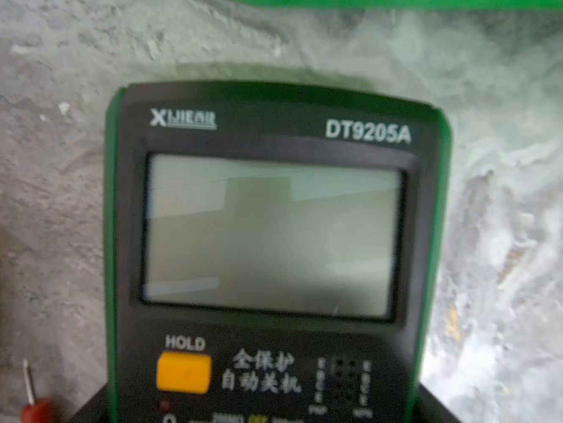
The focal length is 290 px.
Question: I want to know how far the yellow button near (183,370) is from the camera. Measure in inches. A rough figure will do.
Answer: about 3 inches

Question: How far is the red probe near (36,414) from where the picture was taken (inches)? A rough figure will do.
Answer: about 4 inches

